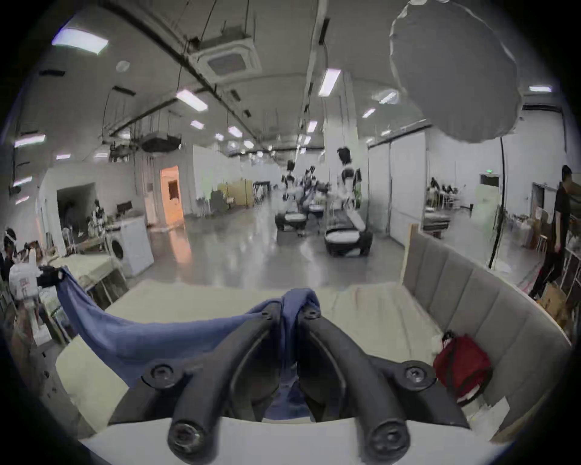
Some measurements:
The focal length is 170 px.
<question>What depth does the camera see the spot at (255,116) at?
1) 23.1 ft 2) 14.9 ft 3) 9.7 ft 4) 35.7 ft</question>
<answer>1) 23.1 ft</answer>
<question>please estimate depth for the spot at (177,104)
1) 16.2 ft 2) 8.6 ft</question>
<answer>1) 16.2 ft</answer>
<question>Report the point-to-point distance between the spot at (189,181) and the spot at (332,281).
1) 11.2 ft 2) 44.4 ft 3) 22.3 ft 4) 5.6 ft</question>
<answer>3) 22.3 ft</answer>
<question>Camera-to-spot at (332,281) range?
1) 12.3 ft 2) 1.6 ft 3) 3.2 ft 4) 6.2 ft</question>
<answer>4) 6.2 ft</answer>
